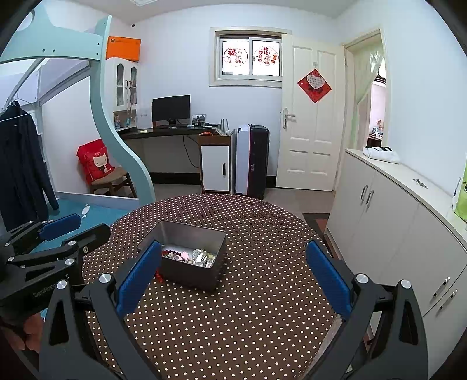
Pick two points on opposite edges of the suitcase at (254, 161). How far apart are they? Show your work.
Physical size ~ 32.0 cm
Edge pixels: (236, 161), (267, 162)
Size in pixels = sqrt((267 - 236)**2 + (162 - 161)**2) = 31 px
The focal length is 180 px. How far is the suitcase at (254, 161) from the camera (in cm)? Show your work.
Distance = focal length * physical size / size in pixels = 180 * 32.0 / 31 = 185.8 cm
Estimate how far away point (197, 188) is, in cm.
232.8
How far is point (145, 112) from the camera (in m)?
2.047
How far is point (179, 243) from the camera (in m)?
0.360
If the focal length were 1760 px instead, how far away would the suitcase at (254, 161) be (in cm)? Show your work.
Distance = focal length * physical size / size in pixels = 1760 * 32.0 / 31 = 1816.8 cm
